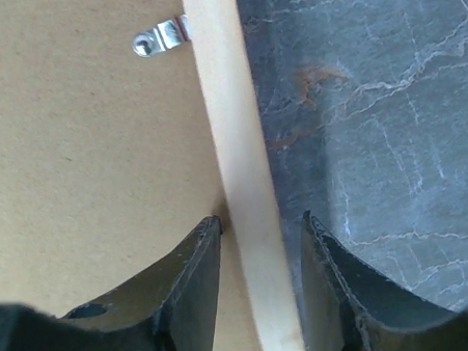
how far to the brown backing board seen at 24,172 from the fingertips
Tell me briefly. 3.3 inches away.
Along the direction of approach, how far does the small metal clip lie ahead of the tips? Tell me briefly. Estimated 1.7 inches.
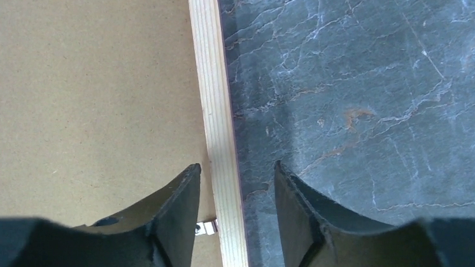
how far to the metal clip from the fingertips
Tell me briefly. 1.9 inches away.
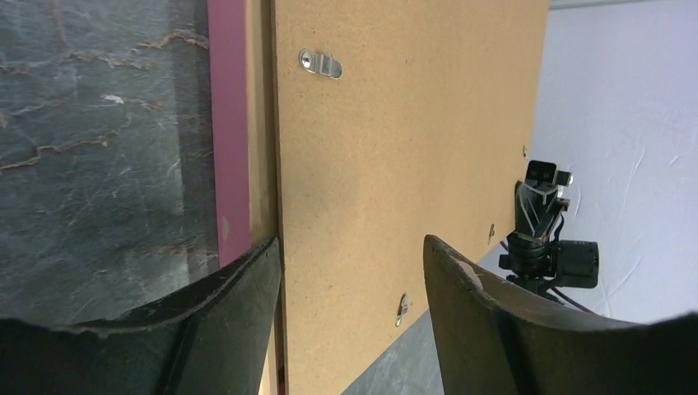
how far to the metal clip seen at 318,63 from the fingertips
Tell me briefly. 3.0 inches away.
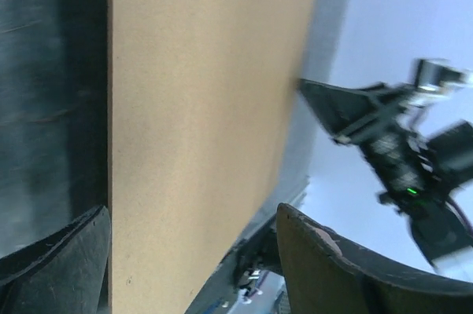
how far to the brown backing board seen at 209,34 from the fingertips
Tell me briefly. 5.4 inches away.
